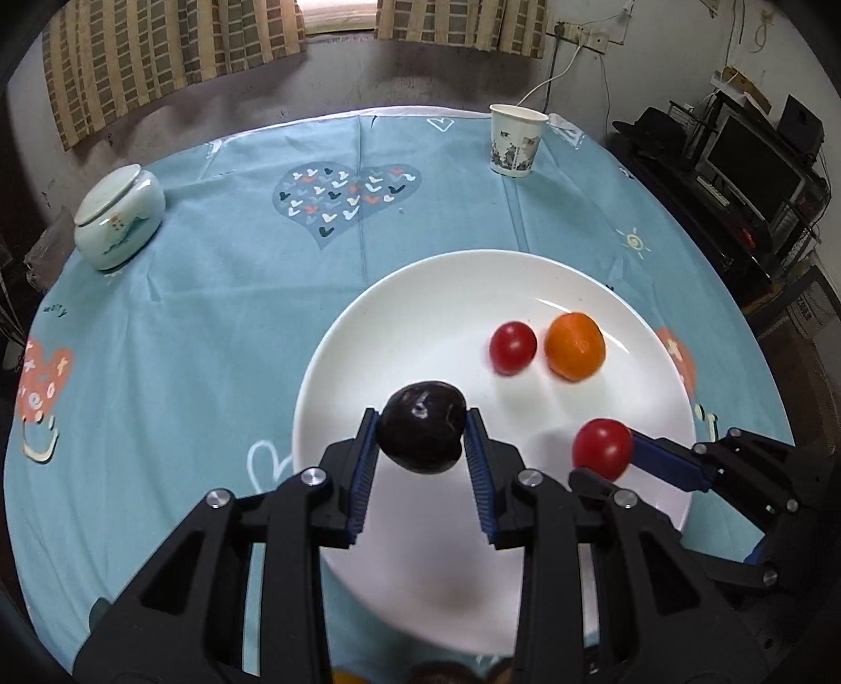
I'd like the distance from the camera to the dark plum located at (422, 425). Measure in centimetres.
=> 10.6
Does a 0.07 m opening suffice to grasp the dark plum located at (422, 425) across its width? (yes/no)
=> yes
